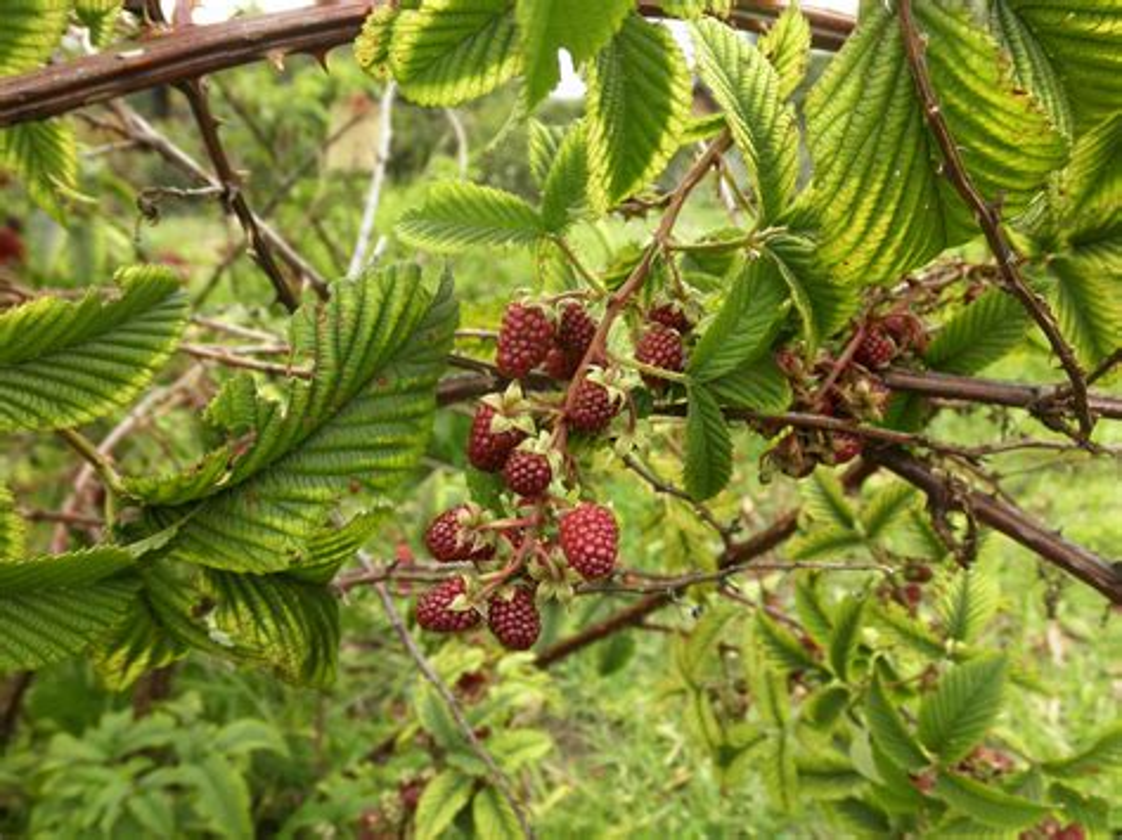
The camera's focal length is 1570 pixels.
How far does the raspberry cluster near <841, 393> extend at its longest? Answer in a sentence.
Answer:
It's about 0.063m long.
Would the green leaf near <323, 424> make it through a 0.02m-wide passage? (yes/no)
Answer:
no
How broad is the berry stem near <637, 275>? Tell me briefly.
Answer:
Just about 0.004m.
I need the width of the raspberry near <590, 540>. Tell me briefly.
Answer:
Close to 0.014m.
